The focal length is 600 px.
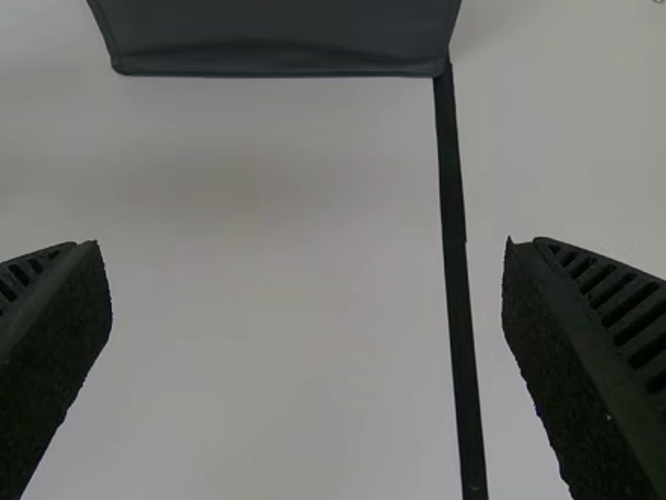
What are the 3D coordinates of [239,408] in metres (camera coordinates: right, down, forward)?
(-0.064, 0.109, 0.418)

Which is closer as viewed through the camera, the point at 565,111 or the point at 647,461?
the point at 647,461

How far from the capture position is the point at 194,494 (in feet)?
1.303

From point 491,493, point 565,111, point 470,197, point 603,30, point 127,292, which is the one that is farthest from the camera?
point 603,30

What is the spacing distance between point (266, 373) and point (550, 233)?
248 mm

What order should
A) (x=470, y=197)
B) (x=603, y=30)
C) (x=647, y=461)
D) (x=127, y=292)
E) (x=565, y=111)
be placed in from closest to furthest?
(x=647, y=461) → (x=127, y=292) → (x=470, y=197) → (x=565, y=111) → (x=603, y=30)

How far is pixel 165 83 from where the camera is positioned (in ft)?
1.705

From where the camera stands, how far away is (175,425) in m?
0.413

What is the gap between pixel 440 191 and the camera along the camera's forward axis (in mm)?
485

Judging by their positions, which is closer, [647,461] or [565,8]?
[647,461]

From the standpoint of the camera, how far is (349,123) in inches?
20.00

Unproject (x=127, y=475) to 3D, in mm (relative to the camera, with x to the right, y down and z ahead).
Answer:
(-135, 148, 401)

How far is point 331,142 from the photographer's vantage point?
0.500 meters

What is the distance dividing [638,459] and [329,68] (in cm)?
48.7

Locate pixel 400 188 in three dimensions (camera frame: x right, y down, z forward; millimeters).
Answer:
(56, -51, 485)

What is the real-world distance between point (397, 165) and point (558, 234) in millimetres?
141

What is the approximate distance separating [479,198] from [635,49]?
23.4 cm

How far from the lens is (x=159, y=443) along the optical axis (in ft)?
1.339

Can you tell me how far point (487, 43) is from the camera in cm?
54.5

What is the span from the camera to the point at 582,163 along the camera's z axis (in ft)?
1.634

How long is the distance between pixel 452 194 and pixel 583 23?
23.9cm

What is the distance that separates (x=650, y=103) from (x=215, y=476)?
0.479 m
